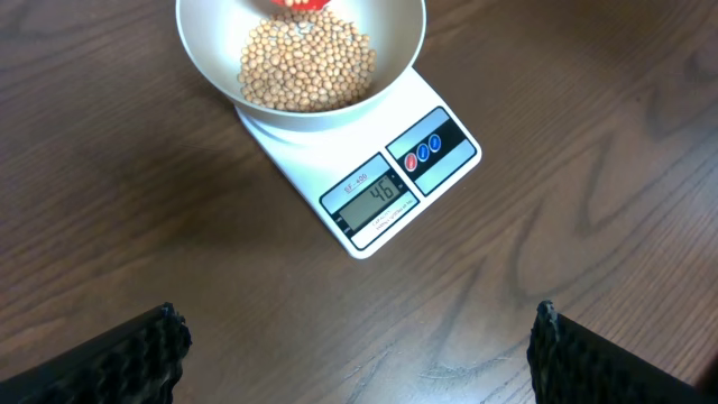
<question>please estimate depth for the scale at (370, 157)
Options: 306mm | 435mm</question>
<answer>306mm</answer>
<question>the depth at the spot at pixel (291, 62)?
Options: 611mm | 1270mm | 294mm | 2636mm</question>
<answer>294mm</answer>
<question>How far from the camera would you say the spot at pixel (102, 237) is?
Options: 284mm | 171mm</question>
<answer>284mm</answer>
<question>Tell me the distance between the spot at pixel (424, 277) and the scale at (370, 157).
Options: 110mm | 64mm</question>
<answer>110mm</answer>
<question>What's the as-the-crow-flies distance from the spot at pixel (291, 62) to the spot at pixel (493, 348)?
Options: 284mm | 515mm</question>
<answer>284mm</answer>
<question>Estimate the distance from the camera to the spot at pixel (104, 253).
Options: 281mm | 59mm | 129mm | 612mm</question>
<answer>281mm</answer>
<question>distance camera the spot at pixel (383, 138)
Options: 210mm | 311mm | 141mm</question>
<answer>311mm</answer>
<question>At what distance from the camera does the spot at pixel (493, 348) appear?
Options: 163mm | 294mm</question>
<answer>294mm</answer>
